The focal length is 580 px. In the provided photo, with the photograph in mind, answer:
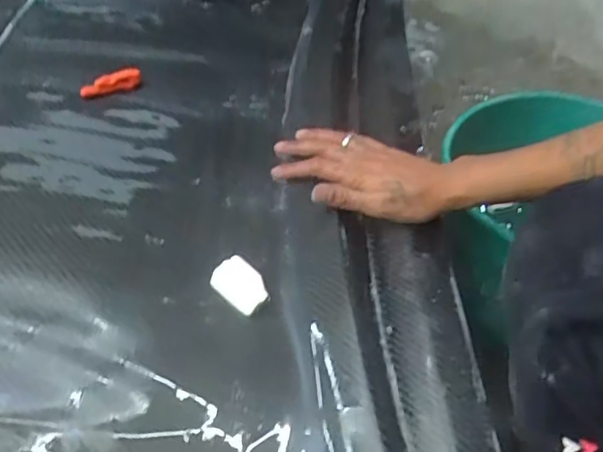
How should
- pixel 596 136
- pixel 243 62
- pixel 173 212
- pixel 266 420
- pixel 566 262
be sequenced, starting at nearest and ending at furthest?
pixel 566 262, pixel 266 420, pixel 596 136, pixel 173 212, pixel 243 62

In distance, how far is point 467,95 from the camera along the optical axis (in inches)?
53.20

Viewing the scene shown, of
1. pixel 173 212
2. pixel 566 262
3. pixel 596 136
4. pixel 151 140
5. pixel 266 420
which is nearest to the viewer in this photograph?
pixel 566 262

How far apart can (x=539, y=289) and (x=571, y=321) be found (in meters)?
0.025

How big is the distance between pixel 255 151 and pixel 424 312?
9.07 inches

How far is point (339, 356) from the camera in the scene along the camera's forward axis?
439 mm

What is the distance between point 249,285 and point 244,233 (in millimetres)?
63

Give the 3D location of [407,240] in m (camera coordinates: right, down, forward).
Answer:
(0.099, 0.014, 0.537)

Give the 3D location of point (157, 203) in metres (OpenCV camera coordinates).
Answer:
(-0.131, -0.020, 0.526)

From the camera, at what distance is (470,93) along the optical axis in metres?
1.354

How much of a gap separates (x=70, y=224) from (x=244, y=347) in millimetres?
185

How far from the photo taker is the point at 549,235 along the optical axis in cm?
34.2

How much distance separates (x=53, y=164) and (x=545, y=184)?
0.437 m

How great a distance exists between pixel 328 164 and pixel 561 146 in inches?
8.07

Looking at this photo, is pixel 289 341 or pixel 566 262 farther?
pixel 289 341

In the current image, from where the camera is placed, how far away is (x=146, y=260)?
0.483 metres

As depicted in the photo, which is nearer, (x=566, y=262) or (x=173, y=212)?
(x=566, y=262)

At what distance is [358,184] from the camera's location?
21.21 inches

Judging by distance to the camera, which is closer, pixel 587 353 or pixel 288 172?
pixel 587 353

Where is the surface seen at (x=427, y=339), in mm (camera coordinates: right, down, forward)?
(101, 91, 464)

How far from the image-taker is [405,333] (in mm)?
476

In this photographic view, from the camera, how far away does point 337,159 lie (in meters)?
0.559

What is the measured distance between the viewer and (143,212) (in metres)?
0.512
